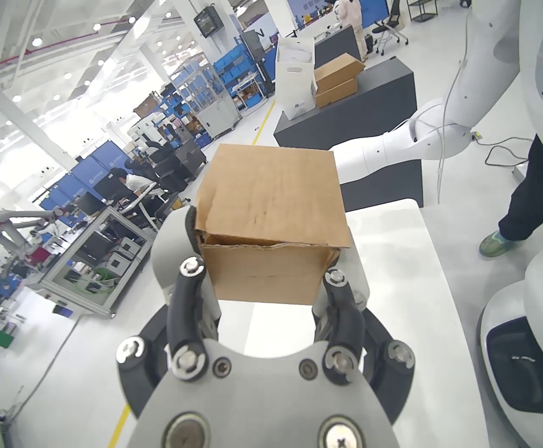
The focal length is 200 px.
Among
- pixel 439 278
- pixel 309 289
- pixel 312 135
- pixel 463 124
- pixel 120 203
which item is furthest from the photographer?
pixel 120 203

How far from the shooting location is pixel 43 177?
5.061m

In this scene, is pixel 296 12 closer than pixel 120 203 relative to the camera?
No

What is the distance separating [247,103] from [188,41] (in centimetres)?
283.8

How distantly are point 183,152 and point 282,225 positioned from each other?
5066 millimetres

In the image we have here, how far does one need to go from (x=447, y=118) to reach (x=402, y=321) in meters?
0.472

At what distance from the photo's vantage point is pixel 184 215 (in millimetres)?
104

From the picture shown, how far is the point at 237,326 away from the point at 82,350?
2.468 meters

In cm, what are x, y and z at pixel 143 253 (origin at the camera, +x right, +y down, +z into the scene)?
(-187.3, 40.2, 308.1)

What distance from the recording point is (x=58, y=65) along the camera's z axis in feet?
16.726

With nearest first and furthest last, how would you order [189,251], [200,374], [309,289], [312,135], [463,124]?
[200,374] → [189,251] → [309,289] → [463,124] → [312,135]

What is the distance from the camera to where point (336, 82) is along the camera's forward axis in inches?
39.97

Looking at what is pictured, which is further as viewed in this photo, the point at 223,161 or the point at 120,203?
the point at 120,203

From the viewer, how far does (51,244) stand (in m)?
2.495

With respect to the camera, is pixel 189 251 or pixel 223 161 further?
pixel 223 161

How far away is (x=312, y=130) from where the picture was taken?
1.147 meters

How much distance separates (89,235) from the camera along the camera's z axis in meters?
2.550

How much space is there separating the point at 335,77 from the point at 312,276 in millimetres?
1237

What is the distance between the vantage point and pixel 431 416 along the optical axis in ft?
1.170

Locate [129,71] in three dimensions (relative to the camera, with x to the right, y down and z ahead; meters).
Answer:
(-4.584, -5.248, 6.452)

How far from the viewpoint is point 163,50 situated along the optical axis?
253.50 inches

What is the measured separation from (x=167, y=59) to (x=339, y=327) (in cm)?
922.9

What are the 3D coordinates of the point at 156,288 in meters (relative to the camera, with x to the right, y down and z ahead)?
(-1.334, 0.761, 2.461)
